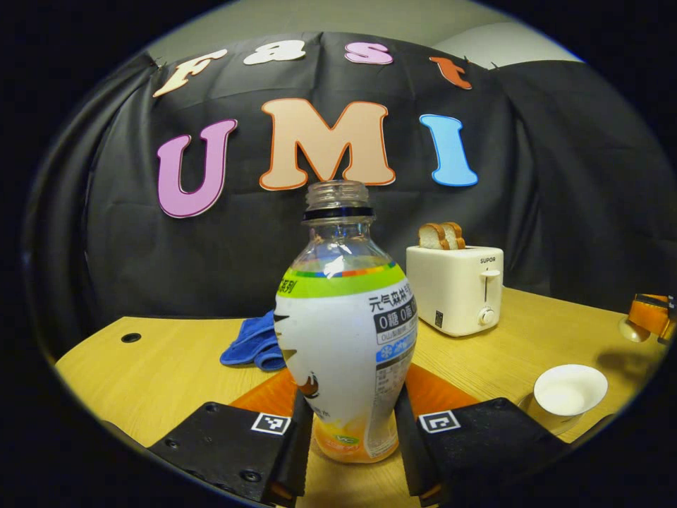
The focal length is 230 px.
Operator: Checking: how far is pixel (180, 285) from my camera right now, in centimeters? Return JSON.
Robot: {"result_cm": 52.4}
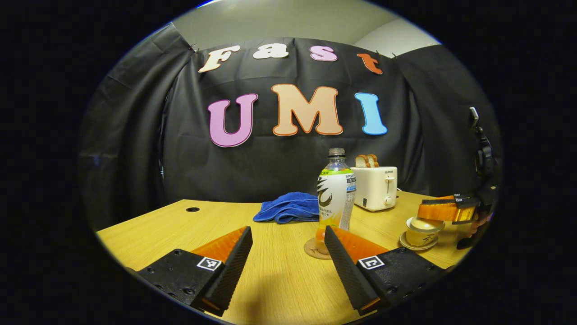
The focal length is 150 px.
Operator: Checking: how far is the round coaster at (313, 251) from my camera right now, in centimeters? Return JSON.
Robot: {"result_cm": 20.8}
